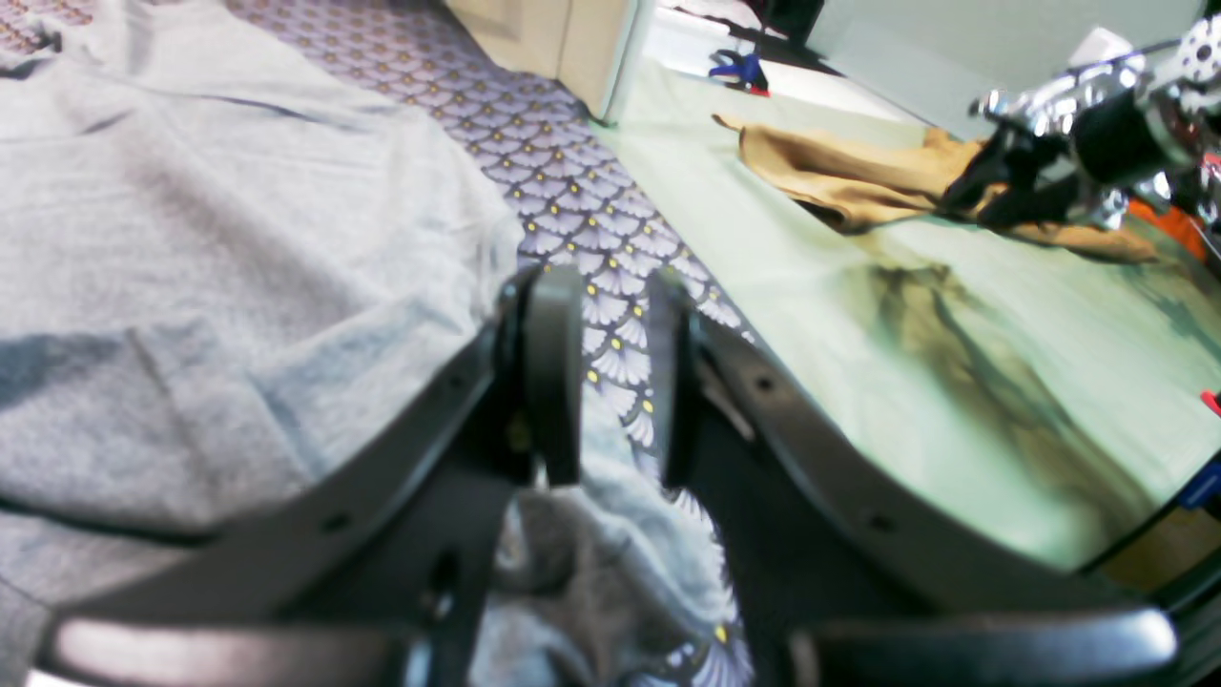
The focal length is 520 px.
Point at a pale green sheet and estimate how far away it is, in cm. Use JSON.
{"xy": [1006, 361], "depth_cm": 41.1}
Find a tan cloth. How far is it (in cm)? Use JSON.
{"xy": [833, 187], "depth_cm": 57.4}
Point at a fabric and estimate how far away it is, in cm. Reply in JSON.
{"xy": [260, 232], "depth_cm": 25.3}
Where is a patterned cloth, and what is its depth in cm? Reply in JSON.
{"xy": [396, 49], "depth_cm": 48.6}
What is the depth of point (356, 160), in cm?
32.7
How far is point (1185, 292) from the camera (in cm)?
76.4
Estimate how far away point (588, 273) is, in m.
0.31
